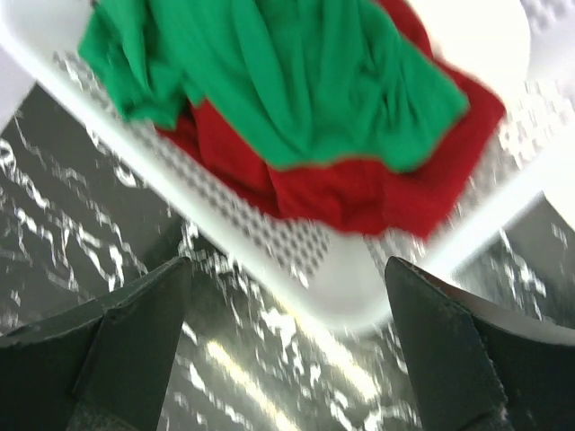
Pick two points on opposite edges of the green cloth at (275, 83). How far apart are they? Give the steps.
Real span ≈ 22.8 cm
Edge pixels: (103, 81), (456, 86)
Apparent span = √((456 - 103)² + (86 - 81)²) = 353 px
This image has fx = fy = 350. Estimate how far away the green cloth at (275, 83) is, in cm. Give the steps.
Distance = focal length × real span / apparent span = 350 × 22.8 / 353 = 22.6 cm
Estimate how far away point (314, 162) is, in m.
0.23
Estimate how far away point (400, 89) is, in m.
0.21
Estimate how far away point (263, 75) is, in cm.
20.4
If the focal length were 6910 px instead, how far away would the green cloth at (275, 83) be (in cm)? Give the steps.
Distance = focal length × real span / apparent span = 6910 × 22.8 / 353 = 446.3 cm
